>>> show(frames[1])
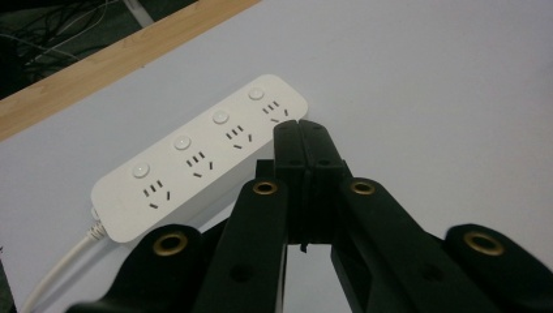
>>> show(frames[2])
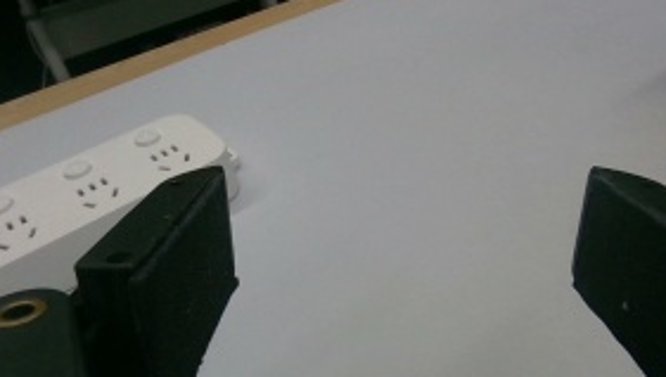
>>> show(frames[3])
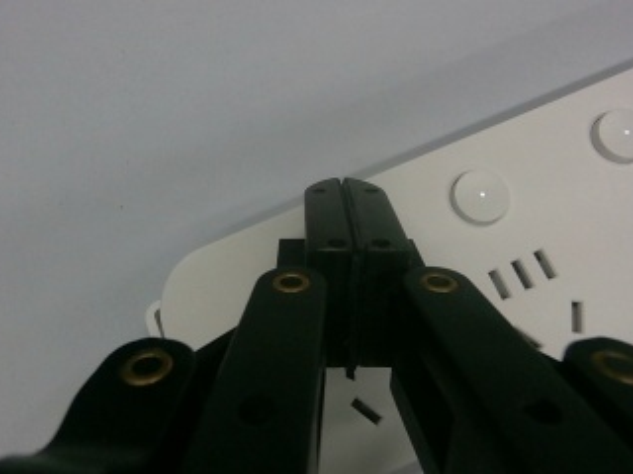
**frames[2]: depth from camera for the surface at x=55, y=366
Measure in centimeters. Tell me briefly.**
Looks like 6.2 cm.

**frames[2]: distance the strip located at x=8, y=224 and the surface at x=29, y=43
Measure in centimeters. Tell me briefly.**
About 154.1 cm, straight-line.

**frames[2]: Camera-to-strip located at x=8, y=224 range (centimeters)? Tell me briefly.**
The strip located at x=8, y=224 sits about 26.6 cm away.

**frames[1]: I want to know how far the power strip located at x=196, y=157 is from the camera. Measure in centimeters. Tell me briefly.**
It's 24.7 cm away.

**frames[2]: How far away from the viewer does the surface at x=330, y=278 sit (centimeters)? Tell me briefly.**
It's 25.2 cm away.

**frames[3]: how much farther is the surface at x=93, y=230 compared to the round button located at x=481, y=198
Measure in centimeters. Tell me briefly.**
3.6 cm more distance.

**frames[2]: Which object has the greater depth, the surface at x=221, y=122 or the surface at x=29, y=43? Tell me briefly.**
The surface at x=29, y=43 sits farther back.

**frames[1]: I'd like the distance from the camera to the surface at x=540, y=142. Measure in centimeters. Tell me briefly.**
Its depth is about 26.5 cm.

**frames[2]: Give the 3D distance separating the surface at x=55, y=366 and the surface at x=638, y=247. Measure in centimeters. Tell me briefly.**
Best guess: 9.0 cm.

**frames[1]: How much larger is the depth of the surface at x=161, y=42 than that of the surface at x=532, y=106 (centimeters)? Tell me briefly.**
By about 11.2 cm.

